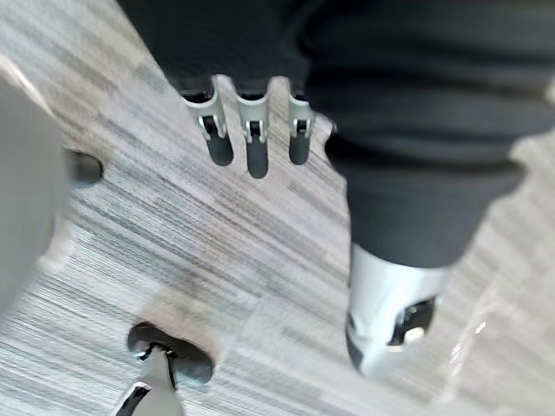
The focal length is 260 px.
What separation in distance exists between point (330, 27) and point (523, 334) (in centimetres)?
120.6

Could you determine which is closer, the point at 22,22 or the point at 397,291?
the point at 397,291

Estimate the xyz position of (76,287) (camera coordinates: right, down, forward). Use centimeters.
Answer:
(-40.5, 14.0, 50.9)

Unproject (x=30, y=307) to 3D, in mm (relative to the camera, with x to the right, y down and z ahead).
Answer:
(-490, 177, 499)

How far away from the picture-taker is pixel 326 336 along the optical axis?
637 mm

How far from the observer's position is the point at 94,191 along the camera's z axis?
0.50m

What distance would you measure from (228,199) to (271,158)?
5.28 inches

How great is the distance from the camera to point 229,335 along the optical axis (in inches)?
22.53

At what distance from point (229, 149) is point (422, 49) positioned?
0.14m

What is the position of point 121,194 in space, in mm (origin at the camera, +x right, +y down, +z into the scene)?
(-317, -40, 509)

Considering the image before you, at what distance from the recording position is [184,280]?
54.6 cm

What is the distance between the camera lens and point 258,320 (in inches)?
23.14

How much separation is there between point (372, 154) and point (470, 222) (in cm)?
3.6

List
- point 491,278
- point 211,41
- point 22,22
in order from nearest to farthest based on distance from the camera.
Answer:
point 211,41, point 22,22, point 491,278

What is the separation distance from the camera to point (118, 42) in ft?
1.63

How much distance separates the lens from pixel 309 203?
2.006 ft

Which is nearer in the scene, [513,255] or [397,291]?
[397,291]

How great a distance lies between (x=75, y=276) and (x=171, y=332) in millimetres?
213

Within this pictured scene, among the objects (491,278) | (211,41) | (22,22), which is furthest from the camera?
(491,278)

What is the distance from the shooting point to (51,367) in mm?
506

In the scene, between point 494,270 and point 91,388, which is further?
point 494,270

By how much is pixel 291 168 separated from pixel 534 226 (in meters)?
0.90

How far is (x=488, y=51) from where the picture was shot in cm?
4.9
